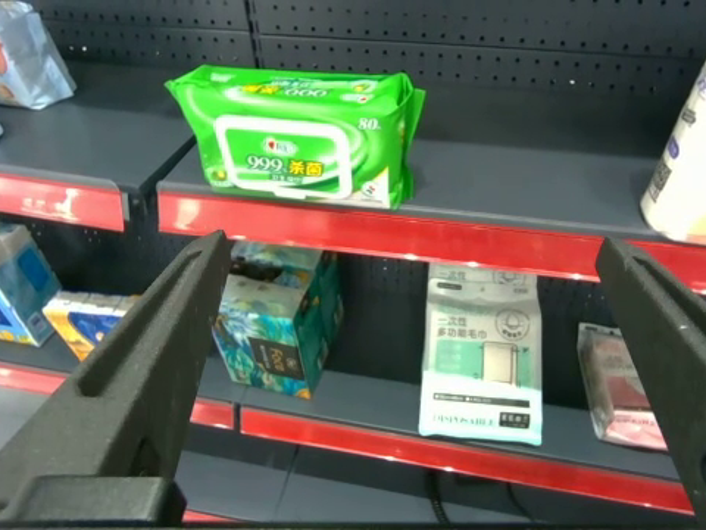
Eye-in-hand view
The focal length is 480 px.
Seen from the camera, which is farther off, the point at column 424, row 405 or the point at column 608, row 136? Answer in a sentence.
In terms of distance to the camera, between the point at column 424, row 405 and the point at column 608, row 136 the larger belongs to the point at column 424, row 405.

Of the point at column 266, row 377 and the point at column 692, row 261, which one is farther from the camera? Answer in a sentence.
When the point at column 692, row 261 and the point at column 266, row 377 are compared by camera distance, the farther is the point at column 266, row 377.

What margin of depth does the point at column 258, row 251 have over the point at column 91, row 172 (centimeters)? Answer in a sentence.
Behind the point at column 91, row 172, at a greater camera distance, sits the point at column 258, row 251, by 21.1 cm.

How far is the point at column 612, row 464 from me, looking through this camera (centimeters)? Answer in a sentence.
Along the camera's viewing axis, the point at column 612, row 464 is 62.5 cm out.

